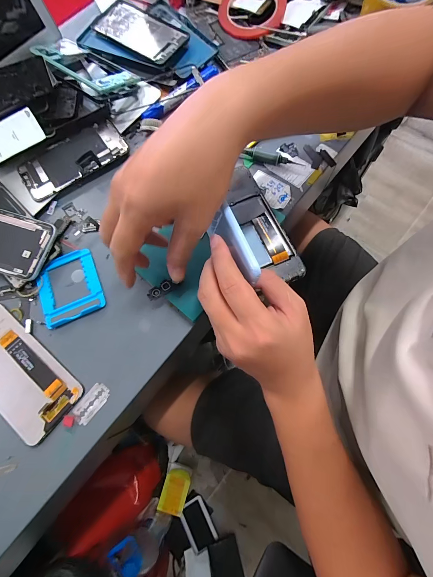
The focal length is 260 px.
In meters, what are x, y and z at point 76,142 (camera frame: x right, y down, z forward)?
(-0.198, -0.207, 0.368)

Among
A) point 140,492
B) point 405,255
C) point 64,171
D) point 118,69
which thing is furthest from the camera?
point 140,492

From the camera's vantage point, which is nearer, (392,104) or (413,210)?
(392,104)

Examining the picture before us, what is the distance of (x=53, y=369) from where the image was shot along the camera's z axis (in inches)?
11.10

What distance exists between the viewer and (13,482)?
254 millimetres

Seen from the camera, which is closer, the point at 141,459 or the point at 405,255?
the point at 405,255

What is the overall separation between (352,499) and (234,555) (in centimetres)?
85.9

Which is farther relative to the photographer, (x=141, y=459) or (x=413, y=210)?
(x=413, y=210)

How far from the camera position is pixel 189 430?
49.1 cm

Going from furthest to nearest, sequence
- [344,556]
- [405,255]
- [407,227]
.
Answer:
[407,227] → [405,255] → [344,556]

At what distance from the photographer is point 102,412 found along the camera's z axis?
0.883 ft

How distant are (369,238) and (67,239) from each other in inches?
43.92

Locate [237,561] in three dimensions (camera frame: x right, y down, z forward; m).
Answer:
(0.064, 0.843, 0.804)

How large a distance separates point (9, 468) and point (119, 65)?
1.804 feet

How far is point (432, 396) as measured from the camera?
0.193 metres

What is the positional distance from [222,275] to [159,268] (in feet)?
0.357

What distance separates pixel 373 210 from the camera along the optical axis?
1.109m

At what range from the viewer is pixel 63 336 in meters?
0.297

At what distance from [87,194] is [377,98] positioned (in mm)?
348

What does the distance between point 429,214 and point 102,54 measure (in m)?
1.261

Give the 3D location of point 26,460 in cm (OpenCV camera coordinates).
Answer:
(-18.9, 17.1, 25.9)

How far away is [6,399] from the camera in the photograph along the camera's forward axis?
268 millimetres

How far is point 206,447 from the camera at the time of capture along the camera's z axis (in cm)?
48.3
